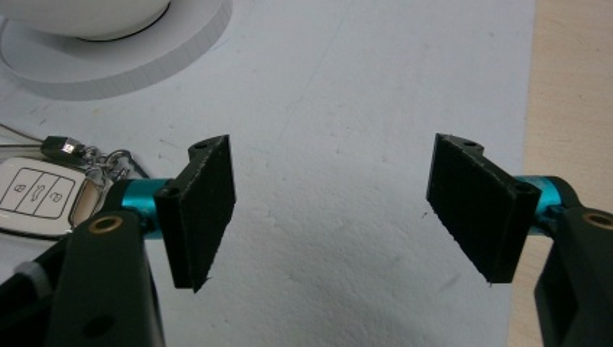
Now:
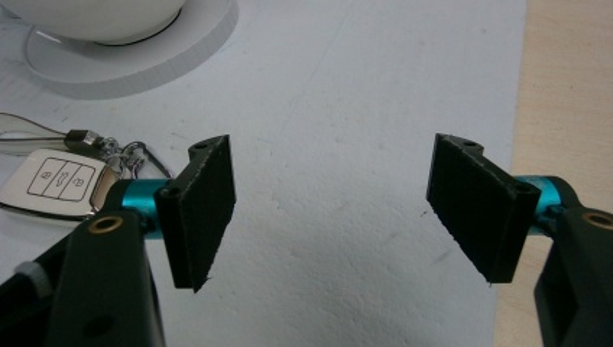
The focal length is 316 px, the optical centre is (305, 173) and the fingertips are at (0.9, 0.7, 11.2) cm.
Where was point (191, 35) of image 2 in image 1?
[181, 31]
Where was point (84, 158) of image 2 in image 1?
[63, 168]
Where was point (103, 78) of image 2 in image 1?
[85, 78]
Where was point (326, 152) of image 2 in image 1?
[325, 165]
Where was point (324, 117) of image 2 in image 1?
[324, 126]
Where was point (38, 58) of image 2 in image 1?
[13, 54]
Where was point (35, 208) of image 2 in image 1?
[7, 226]
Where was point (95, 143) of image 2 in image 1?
[75, 152]
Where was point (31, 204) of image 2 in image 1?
[3, 221]
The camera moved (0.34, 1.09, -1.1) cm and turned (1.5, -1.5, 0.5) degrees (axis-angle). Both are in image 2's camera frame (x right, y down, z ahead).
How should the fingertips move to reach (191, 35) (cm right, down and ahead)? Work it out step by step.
In image 1: (181, 31)
Lens distortion: small
Corrected for the turn = (181, 31) rotated by (-1.5, 1.5, -0.5) degrees = (191, 43)
Disparity in y = 43 − 35 = 8 px, too small to triangulate
Estimated depth ≈ 22.6 cm
Right of the camera ≈ -8.3 cm
Down from the camera ≈ -10.0 cm
From the fingertips = (right, down, depth) − fingertips = (-8.3, -10.0, 22.6) − (0.9, 0.7, 11.2) = (-9.2, -10.7, 11.4) cm
Between the fingers? no
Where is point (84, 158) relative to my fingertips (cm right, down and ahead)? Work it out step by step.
In image 1: (63, 168)
Lens distortion: small
Corrected for the turn = (63, 168) rotated by (-1.5, 1.5, -0.5) degrees = (76, 178)
Disparity in y = 178 − 158 = 20 px
Pixels from centre = 178 − 173 = 5 px
Depth = (focal length × move down − pixels from centre × move ahead) / disparity = (316 × 1.09 − 5 × (-1.1)) / 20 = (344.44 − (-5.5)) / 20 = 349.94 / 20 = 17.5 cm
Right of the camera ≈ -12.4 cm
Down from the camera ≈ -0.8 cm
From the fingertips = (right, down, depth) − fingertips = (-12.4, -0.8, 17.5) − (0.9, 0.7, 11.2) = (-13.3, -1.5, 6.3) cm
Between the fingers? no
